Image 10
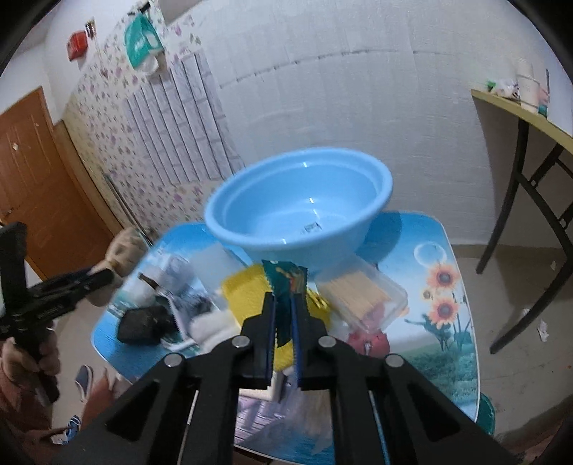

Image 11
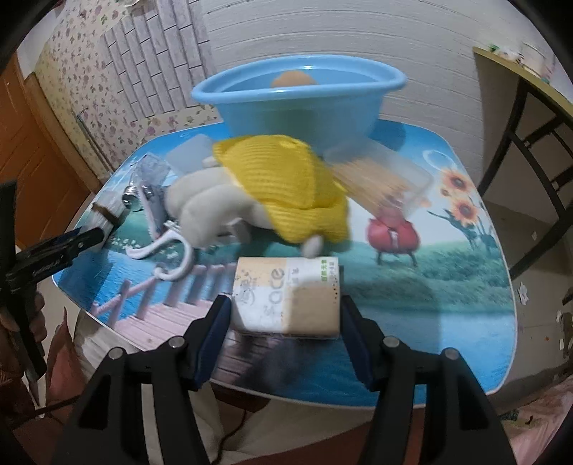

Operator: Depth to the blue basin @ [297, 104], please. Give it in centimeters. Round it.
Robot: 15 cm.
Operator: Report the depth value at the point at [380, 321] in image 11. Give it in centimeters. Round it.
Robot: 12 cm.
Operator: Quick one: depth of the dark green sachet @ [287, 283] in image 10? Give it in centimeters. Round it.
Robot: 12 cm.
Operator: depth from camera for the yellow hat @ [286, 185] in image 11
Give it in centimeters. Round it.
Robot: 12 cm.
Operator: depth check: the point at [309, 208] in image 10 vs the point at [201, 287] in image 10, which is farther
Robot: The point at [309, 208] in image 10.
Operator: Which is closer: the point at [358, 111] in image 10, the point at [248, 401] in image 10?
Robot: The point at [248, 401] in image 10.
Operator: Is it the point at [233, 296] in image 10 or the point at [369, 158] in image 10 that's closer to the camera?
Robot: The point at [233, 296] in image 10.
